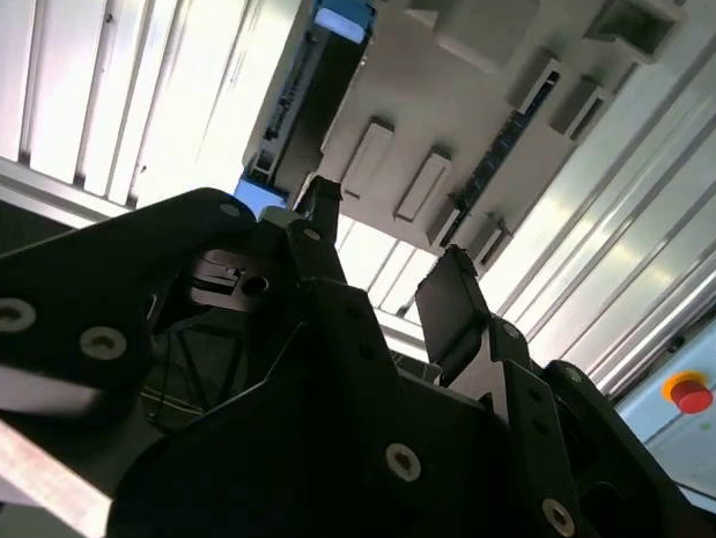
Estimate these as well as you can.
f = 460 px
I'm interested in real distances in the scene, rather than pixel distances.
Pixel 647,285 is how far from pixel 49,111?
49.1 centimetres
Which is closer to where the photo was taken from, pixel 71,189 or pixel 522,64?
pixel 522,64
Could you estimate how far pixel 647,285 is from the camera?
39.5 centimetres
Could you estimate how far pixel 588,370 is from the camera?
44.7 centimetres
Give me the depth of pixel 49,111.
31.8 centimetres
